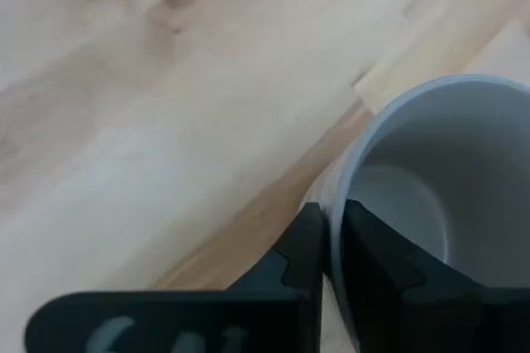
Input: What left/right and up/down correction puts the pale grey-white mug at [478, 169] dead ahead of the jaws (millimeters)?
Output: 64 millimetres right, then 0 millimetres up
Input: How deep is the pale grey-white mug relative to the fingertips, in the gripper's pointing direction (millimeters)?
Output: about 40 millimetres
